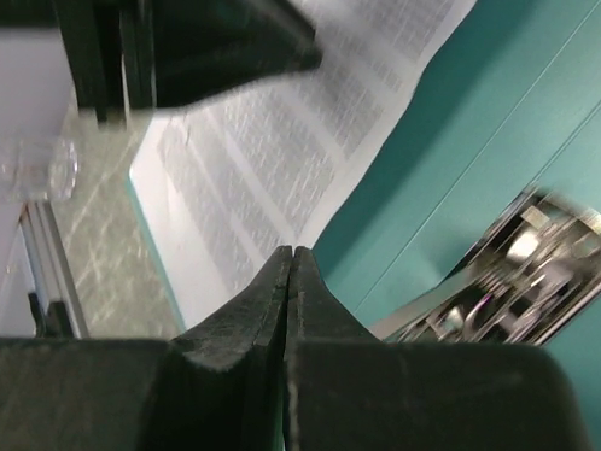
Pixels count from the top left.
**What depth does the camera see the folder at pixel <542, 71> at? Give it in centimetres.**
about 14.5 centimetres

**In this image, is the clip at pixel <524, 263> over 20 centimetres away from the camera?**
nope

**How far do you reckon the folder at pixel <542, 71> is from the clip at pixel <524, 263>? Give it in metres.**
about 0.061 metres

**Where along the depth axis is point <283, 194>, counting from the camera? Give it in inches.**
about 9.2 inches

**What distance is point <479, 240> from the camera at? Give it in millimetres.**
about 157 millimetres

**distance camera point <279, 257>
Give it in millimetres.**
about 132 millimetres

